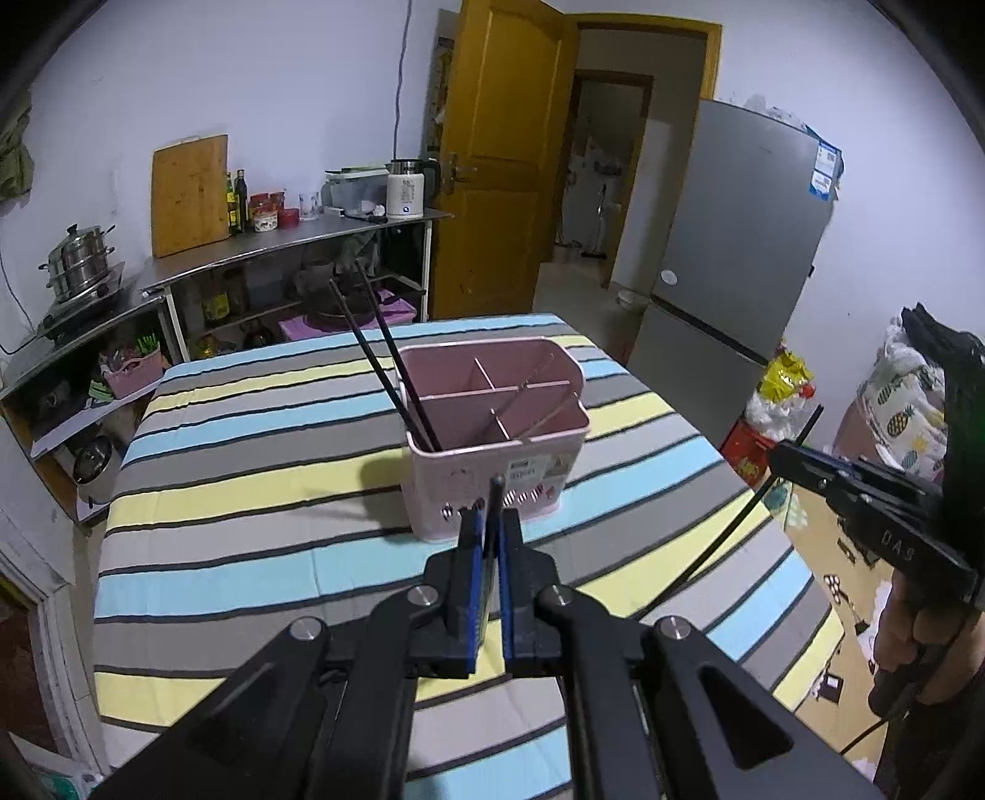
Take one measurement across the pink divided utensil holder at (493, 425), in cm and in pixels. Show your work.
Real span ≈ 13.8 cm
Opposite edges: (407, 444), (587, 431)
Span in the image = √((587 - 407)² + (444 - 431)²) = 180 px
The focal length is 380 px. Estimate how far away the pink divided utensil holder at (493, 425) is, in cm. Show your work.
Distance = focal length × real span / span in the image = 380 × 13.8 / 180 = 29.1 cm
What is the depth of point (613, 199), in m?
3.43
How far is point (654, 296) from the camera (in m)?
1.19
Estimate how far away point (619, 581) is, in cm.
30.7
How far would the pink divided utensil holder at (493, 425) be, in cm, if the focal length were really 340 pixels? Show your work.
Distance = focal length × real span / span in the image = 340 × 13.8 / 180 = 26.1 cm
